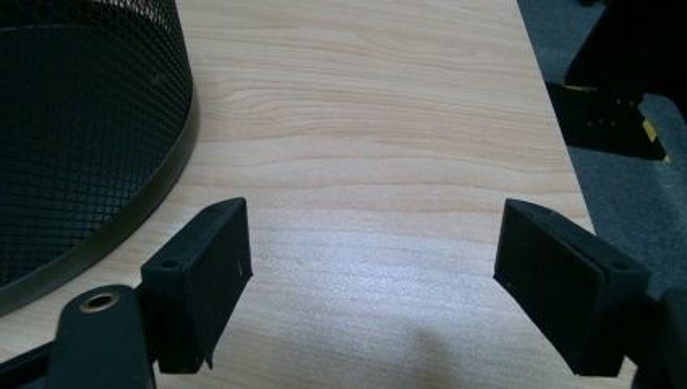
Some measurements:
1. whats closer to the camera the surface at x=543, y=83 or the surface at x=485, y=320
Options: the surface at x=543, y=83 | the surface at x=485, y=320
the surface at x=485, y=320
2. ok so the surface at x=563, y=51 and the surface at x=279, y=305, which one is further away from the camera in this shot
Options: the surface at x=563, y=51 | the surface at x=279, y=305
the surface at x=563, y=51
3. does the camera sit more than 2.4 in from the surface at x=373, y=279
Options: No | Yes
Yes
